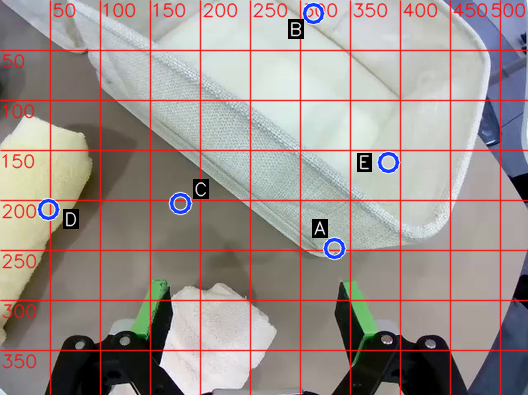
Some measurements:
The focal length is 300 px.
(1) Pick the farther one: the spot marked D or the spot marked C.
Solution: The spot marked C.
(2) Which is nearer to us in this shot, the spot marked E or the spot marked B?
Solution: The spot marked E.
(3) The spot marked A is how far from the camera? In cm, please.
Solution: Approx. 22 centimetres.
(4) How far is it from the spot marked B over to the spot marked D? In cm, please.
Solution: Approx. 31 centimetres.
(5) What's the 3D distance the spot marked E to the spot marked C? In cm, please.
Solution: Approx. 18 centimetres.
